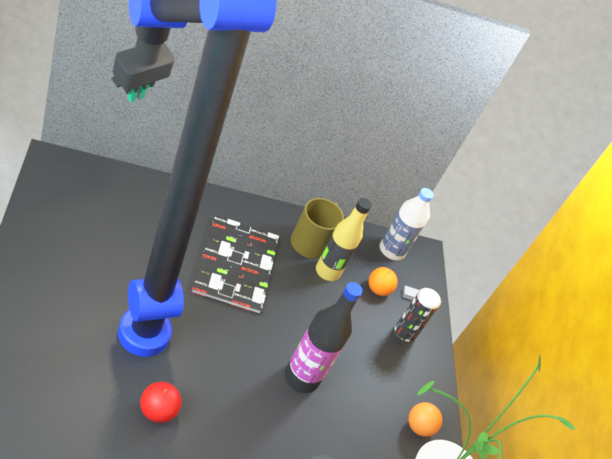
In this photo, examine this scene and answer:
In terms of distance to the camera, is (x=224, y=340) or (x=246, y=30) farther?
(x=224, y=340)

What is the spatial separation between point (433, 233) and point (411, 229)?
131.1cm

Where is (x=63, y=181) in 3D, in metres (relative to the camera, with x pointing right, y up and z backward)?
(-0.527, 0.104, -1.908)

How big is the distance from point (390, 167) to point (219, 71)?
1103mm

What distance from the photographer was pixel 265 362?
1.769 meters

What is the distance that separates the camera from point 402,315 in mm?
1914

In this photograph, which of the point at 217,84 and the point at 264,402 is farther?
the point at 264,402

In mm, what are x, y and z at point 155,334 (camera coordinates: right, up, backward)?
(-287, -201, -1678)

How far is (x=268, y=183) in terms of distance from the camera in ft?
7.706

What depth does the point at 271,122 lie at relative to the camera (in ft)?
7.195

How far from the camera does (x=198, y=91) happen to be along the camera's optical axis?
50.46 inches

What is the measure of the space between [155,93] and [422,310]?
84.2 cm

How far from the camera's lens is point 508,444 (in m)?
2.058

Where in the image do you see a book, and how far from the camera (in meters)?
(236,265), 1.895 meters

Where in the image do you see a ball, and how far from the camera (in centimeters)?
[425,419], 172.9 centimeters

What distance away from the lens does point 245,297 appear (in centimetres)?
184.6

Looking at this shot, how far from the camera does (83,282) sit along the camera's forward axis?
1.756m

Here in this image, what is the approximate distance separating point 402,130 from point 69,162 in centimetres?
81.0

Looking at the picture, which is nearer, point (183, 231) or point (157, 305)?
point (183, 231)
